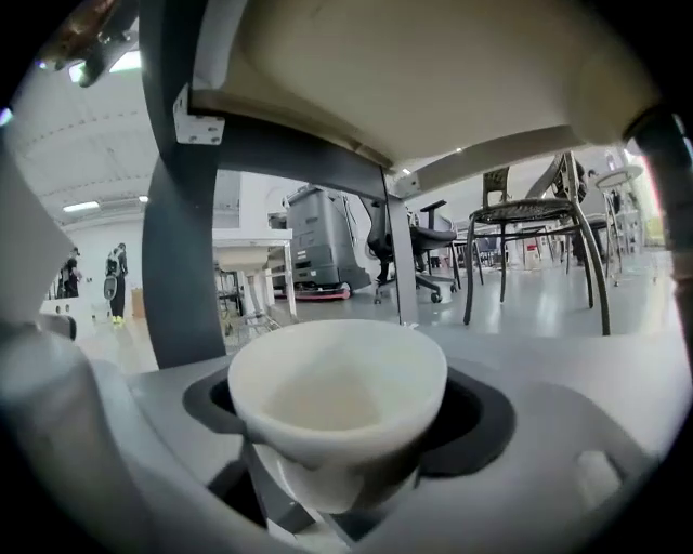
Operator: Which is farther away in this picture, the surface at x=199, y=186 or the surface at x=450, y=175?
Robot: the surface at x=450, y=175
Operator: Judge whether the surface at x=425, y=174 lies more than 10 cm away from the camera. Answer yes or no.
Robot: yes
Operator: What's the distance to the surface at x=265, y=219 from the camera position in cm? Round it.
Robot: 141 cm
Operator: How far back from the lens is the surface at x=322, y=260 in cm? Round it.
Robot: 130 cm
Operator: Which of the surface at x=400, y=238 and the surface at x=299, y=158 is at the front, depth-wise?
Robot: the surface at x=299, y=158
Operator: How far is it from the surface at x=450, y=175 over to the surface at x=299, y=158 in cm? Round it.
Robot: 26 cm
